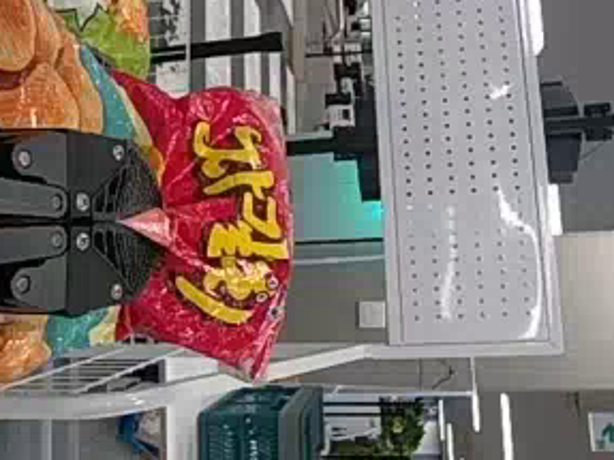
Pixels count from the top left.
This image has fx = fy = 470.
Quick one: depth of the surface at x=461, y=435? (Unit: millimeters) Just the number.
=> 2841
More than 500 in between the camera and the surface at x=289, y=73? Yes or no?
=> No.
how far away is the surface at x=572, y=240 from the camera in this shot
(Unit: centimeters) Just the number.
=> 203.6
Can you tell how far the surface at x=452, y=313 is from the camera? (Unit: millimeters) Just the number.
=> 527
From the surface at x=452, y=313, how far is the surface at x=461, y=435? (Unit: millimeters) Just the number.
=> 2705
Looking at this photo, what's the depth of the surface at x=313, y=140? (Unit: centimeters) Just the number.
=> 149.8
